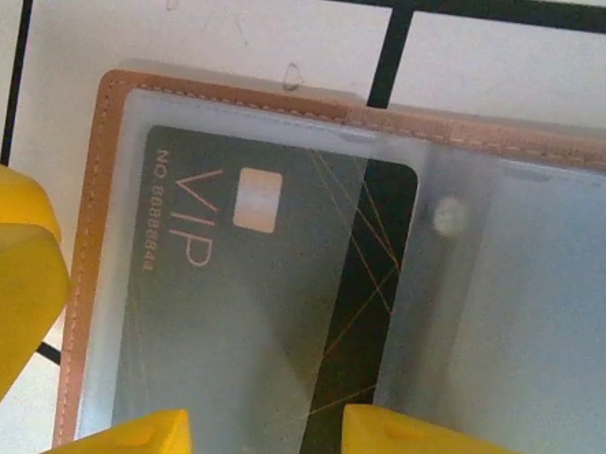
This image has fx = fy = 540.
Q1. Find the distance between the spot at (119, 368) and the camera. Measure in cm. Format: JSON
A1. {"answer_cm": 12.0}

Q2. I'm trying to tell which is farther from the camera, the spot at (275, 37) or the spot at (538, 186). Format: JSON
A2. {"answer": "spot at (275, 37)"}

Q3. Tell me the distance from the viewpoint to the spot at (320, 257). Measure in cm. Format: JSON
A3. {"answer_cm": 9.8}

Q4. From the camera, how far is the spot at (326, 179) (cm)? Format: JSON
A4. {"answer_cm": 9.6}

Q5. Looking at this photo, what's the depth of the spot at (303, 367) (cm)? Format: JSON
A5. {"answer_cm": 10.0}

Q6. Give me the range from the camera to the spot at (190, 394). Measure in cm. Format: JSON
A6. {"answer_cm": 11.1}

